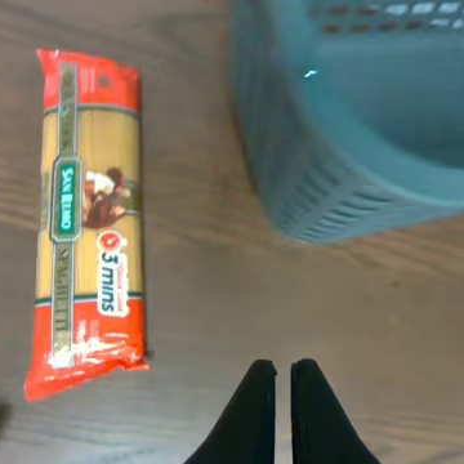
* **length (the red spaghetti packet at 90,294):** 30 cm
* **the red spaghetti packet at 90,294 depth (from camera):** 35 cm
